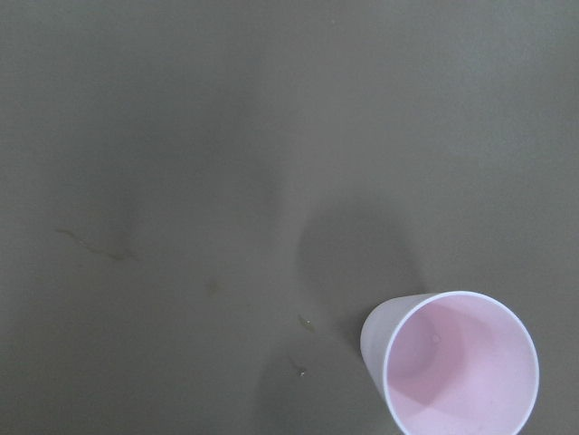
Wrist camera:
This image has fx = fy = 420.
Depth of the spot at pixel (45, 45) from the viewer in millimetres? Number only. Answer: 271
How far does the camera sit from the spot at pixel (81, 329) in millimetres? Number only. Answer: 255
How far does the camera sit from the spot at pixel (327, 201) in millimetres? Number only. Answer: 278
What is the true 3D distance from the spot at pixel (316, 175) to the spot at pixel (81, 329) in millimetres? Number only. Answer: 175
Camera distance of the spot at pixel (274, 401) in millimetres? Number only. Answer: 262
Could you estimate how far the spot at pixel (213, 302) is from the camera in millimetres? Number only. Answer: 264
